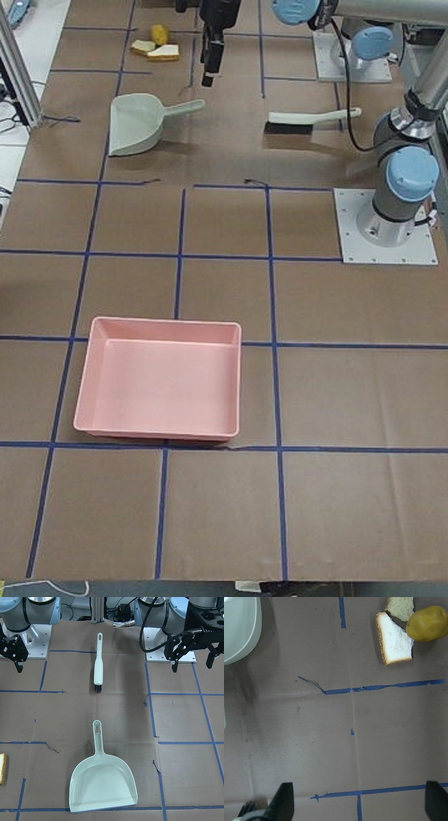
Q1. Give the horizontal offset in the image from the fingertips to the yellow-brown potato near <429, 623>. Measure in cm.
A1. right: 15.2

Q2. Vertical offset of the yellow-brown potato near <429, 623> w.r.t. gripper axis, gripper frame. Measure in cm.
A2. up: 19.2

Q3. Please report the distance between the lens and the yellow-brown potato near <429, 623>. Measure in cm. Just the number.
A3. 41.3

